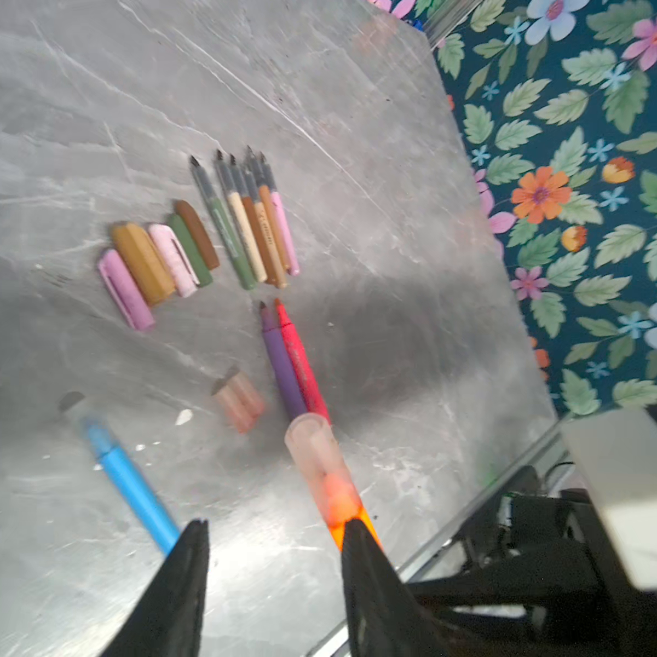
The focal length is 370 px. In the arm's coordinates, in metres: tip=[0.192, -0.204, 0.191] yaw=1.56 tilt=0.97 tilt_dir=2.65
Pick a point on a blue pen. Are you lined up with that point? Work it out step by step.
Blue pen: at (111, 457)
Going straight down, the gripper lands at: (113, 507)
Error right in the picture ≈ -0.008 m
Error up in the picture ≈ 0.028 m
Picture right, in the arm's axes = (cos(yaw), sin(yaw)) = (cos(1.56), sin(1.56)) = (0.011, 1.000)
Picture up, in the arm's axes = (-sin(yaw), cos(yaw)) = (-1.000, 0.011)
Move = error right * picture right + error up * picture up = -0.008 * (0.011, 1.000) + 0.028 * (-1.000, 0.011) = (-0.028, -0.008) m
Goal = tip + move = (0.192, -0.204) + (-0.028, -0.008) = (0.164, -0.212) m
Distance to move = sqrt((-0.028)^2 + (-0.008)^2) = 0.029 m
Lined up (within 0.02 m)? 0.029 >= 0.02, so no
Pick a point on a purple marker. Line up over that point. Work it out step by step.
Purple marker: at (272, 334)
Going straight down, the gripper lands at: (113, 507)
Error right in the picture ≈ 0.109 m
Error up in the picture ≈ 0.127 m
Picture right, in the arm's axes = (cos(yaw), sin(yaw)) = (cos(1.56), sin(1.56)) = (0.011, 1.000)
Picture up, in the arm's axes = (-sin(yaw), cos(yaw)) = (-1.000, 0.011)
Move = error right * picture right + error up * picture up = 0.109 * (0.011, 1.000) + 0.127 * (-1.000, 0.011) = (-0.126, 0.110) m
Goal = tip + move = (0.192, -0.204) + (-0.126, 0.110) = (0.066, -0.094) m
Distance to move = sqrt((-0.126)^2 + 0.110^2) = 0.167 m
Already lined up (within 0.02 m)? 0.167 >= 0.02, so no
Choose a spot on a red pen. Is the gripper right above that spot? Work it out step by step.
Red pen: at (297, 354)
Going straight down, the gripper lands at: (113, 507)
Error right in the picture ≈ 0.135 m
Error up in the picture ≈ 0.113 m
Picture right, in the arm's axes = (cos(yaw), sin(yaw)) = (cos(1.56), sin(1.56)) = (0.011, 1.000)
Picture up, in the arm's axes = (-sin(yaw), cos(yaw)) = (-1.000, 0.011)
Move = error right * picture right + error up * picture up = 0.135 * (0.011, 1.000) + 0.113 * (-1.000, 0.011) = (-0.112, 0.136) m
Goal = tip + move = (0.192, -0.204) + (-0.112, 0.136) = (0.080, -0.068) m
Distance to move = sqrt((-0.112)^2 + 0.136^2) = 0.176 m
Lined up (within 0.02 m)? 0.176 >= 0.02, so no
